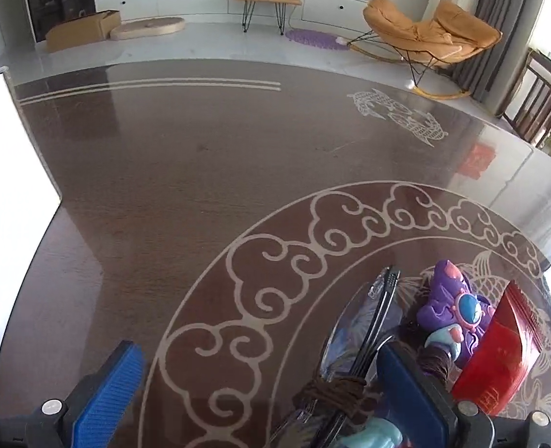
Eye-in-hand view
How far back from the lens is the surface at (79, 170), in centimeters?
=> 18.3 centimeters
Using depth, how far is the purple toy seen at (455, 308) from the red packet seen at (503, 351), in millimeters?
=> 44 millimeters
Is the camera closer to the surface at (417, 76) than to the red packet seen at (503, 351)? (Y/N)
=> N
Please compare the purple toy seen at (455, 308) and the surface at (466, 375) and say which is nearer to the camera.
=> the surface at (466, 375)
